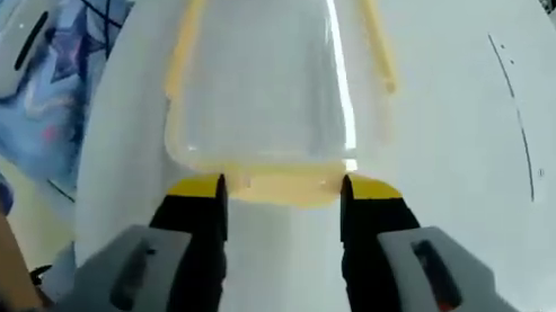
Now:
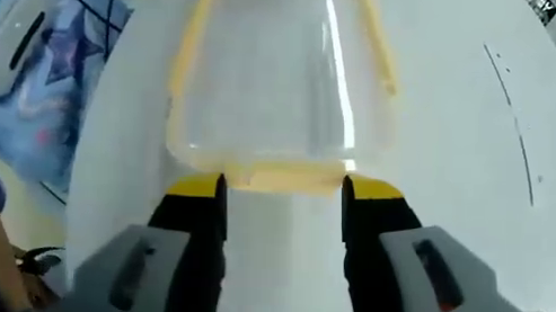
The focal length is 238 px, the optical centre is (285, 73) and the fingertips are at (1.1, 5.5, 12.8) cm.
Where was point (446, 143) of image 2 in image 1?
[444, 139]
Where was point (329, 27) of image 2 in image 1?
[329, 17]
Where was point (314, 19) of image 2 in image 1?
[311, 10]
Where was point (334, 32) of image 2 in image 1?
[333, 22]
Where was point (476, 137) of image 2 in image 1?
[476, 133]
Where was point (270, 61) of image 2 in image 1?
[263, 56]
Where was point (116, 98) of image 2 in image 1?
[118, 97]
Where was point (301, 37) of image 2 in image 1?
[298, 30]
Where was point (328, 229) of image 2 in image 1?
[327, 229]
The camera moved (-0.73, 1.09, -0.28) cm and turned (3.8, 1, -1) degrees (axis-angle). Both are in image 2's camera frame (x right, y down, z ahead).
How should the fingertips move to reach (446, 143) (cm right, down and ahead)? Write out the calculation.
Match in image 1: (444, 139)
Lens distortion: too large to triangulate
Depth ≈ 20.6 cm
Right of the camera ≈ 17.4 cm
Down from the camera ≈ 7.5 cm
From the fingertips = (right, down, depth) − fingertips = (17.4, 7.5, 20.6) − (1.1, 5.5, 12.8) = (16.3, 2.0, 7.8) cm
If I closed now, would that point be between the fingertips? no
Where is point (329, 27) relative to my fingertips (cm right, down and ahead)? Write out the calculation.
Match in image 1: (329, 17)
Lens distortion: small
Without the rotation = (329, 17) rotated by (-3.8, -1, 1) degrees = (325, 34)
Shift in y = 34 − 27 = 7 px, too small to triangulate
Depth ≈ 26.4 cm
Right of the camera ≈ 5.1 cm
Down from the camera ≈ -5.3 cm
From the fingertips = (right, down, depth) − fingertips = (5.1, -5.3, 26.4) − (1.1, 5.5, 12.8) = (4.0, -10.8, 13.6) cm
If I closed now, would that point be between the fingertips? no
